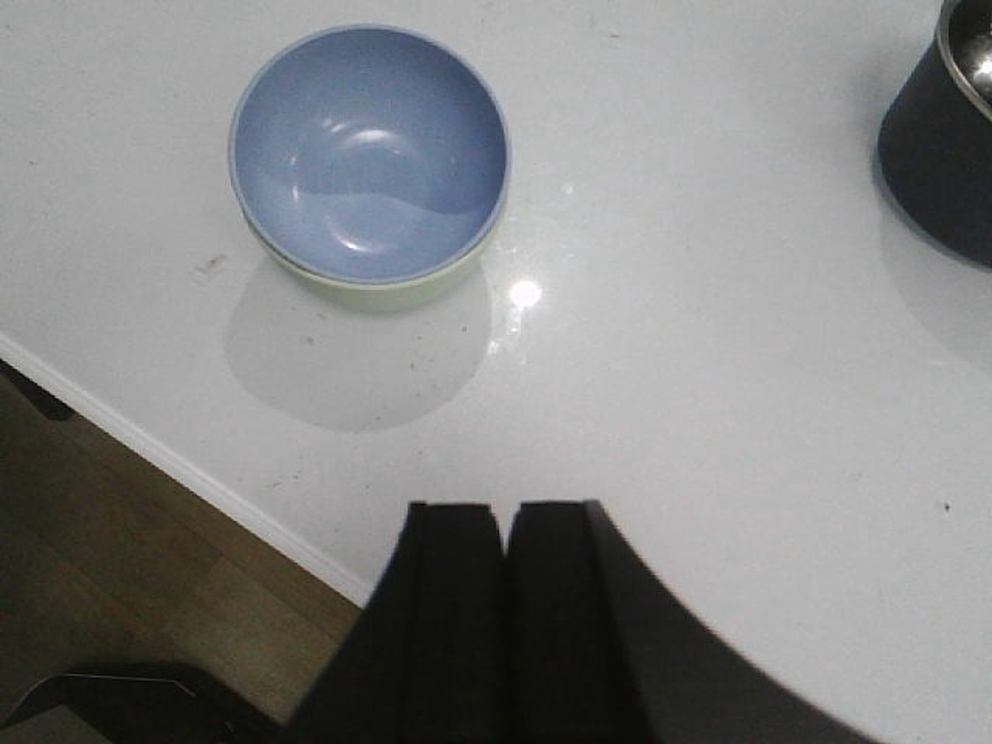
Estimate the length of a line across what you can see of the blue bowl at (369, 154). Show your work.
Actual size ≈ 13.4 cm
Edge pixels: (230, 158), (507, 158)
Size in the image = 507 - 230 = 277 px
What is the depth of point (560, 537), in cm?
10.4
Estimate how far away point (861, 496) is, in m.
0.387
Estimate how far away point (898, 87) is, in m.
0.526
